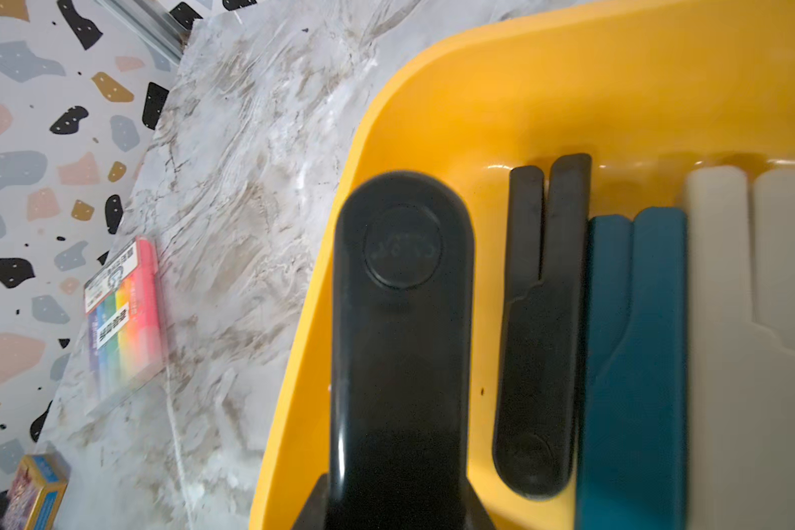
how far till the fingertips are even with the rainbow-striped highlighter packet About 18.8 cm, forward only.
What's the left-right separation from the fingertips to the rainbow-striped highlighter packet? Should be 24.0 cm left.
